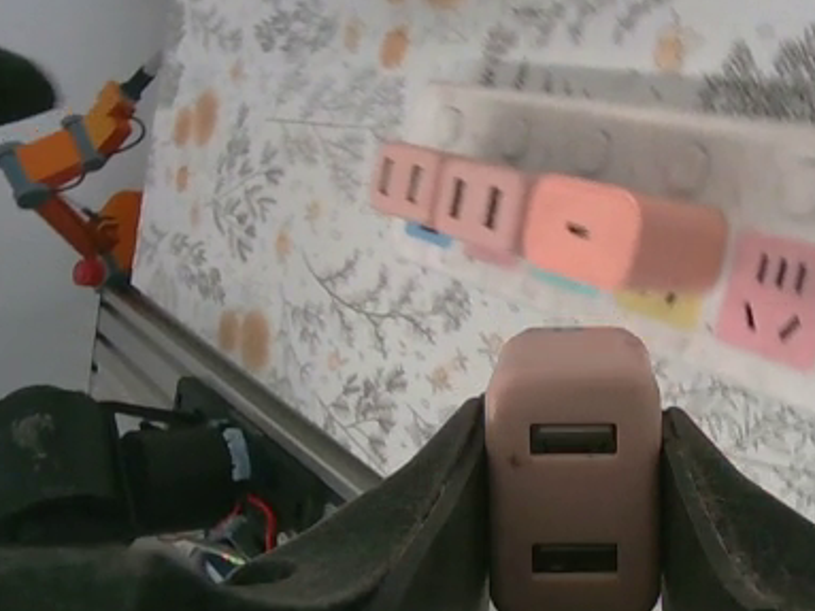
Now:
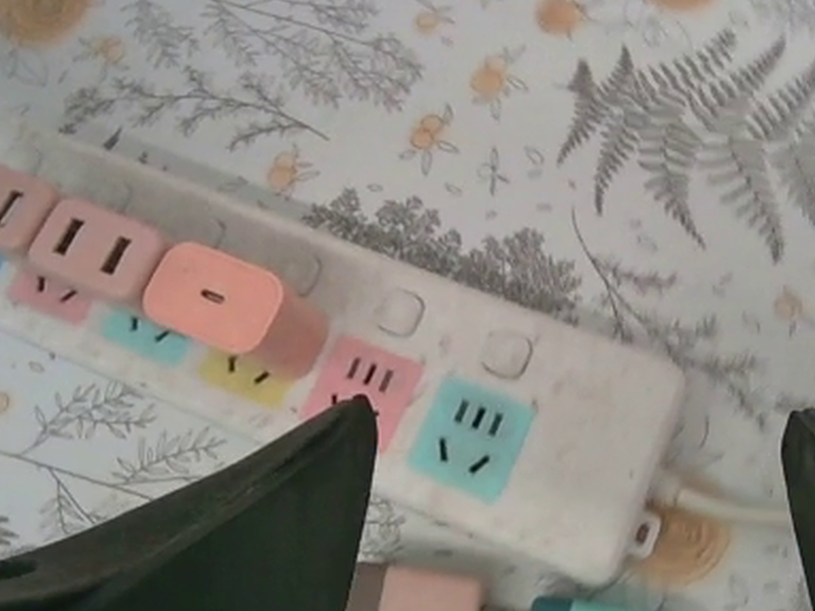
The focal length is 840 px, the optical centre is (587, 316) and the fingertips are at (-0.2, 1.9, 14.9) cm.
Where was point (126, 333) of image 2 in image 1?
[542, 274]
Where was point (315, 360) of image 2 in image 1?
[720, 267]
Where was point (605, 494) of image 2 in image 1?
out of view
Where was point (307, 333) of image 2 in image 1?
[701, 239]
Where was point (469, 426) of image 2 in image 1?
out of view
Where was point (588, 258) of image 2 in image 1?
out of view
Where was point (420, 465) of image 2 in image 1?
out of view
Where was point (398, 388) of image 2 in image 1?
out of view
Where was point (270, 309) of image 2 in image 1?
[630, 235]
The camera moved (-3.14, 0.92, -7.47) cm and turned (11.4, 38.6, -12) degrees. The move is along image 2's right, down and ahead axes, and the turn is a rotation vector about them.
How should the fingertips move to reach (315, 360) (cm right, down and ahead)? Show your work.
Match in image 1: (720, 267)
Lens distortion: small
Without the rotation = (720, 267) rotated by (-11.4, -38.6, 12) degrees = (99, 411)
Parallax in x = 99 - 315 = -216 px
Pixels from centre = 99 - 587 = -488 px
Depth = (focal length · move right - pixels from centre · move ahead) / parallax = (840 · (-3.14) - (-488) · (-7.47)) / (-216) = (-2637.6 - 3645.36) / (-216) = -6282.96 / (-216) = 29.1 cm
Right of the camera = (x - centre x) · depth / focal length = (315 - 587) · 29.1 / 840 = -9.4 cm
Down from the camera = (y - centre y) · depth / focal length = (360 - 316) · 29.1 / 840 = 1.5 cm
Offset = (right, down, depth) - fingertips = (-9.4, 1.5, 29.1) - (-0.2, 1.9, 14.9) = (-9.2, -0.4, 14.2) cm
Is that point where the fingertips would close? no
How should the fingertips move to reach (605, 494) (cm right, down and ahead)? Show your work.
Match in image 1: out of view, so can't triangulate
Depth by eye ≈ 27.3 cm
Right of the camera = (x - centre x) · depth / focal length = (605 - 587) · 27.3 / 840 = 0.6 cm
Down from the camera = (y - centre y) · depth / focal length = (494 - 316) · 27.3 / 840 = 5.8 cm
Offset = (right, down, depth) - fingertips = (0.6, 5.8, 27.3) - (-0.2, 1.9, 14.9) = (0.8, 3.9, 12.4) cm
Is that point where the fingertips would close? no
